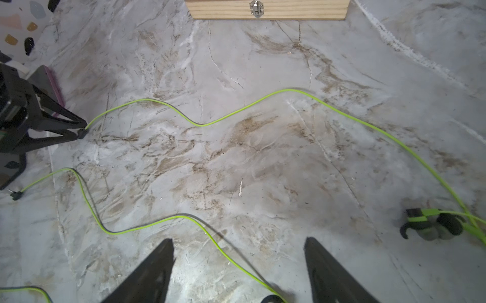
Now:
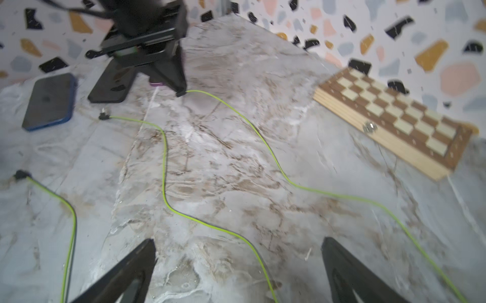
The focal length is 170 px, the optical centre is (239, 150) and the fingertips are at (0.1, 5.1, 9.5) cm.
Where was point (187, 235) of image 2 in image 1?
[136, 245]
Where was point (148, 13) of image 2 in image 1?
out of view
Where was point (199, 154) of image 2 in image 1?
[113, 167]
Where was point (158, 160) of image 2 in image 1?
[82, 199]
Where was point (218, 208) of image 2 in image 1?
[150, 203]
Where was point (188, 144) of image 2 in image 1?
[99, 164]
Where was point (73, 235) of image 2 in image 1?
out of view
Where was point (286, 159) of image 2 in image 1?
[192, 110]
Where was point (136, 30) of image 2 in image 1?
out of view
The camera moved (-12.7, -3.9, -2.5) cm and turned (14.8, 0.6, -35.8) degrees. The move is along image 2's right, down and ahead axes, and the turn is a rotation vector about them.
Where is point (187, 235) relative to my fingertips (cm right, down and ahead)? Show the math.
Same point in image 1: (136, 245)
Lens distortion: small
Without the rotation = (136, 245) rotated by (-14.8, -0.6, 35.8) degrees = (64, 212)
Disparity in x = 64 - 187 = -123 px
Pixels from centre = 64 - 239 = -175 px
Depth = (focal length * move right - pixels from centre * move ahead) / disparity = (170 * (-12.7) - (-175) * (-2.5)) / (-123) = (-2159 - 437.5) / (-123) = -2596.5 / (-123) = 21.1 cm
Right of the camera ≈ -6.4 cm
Down from the camera ≈ 9.8 cm
From the fingertips = (right, down, depth) - fingertips = (-6.4, 9.8, 21.1) - (0.1, 5.1, 9.5) = (-6.5, 4.7, 11.6) cm
Between the fingers? no
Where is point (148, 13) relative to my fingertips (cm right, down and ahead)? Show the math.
Same point in image 1: out of view, so can't triangulate
Estimated depth ≈ 18.5 cm
Right of the camera ≈ -9.8 cm
Down from the camera ≈ -14.0 cm
From the fingertips = (right, down, depth) - fingertips = (-9.8, -14.0, 18.5) - (0.1, 5.1, 9.5) = (-9.9, -19.1, 9.0) cm
Between the fingers? no
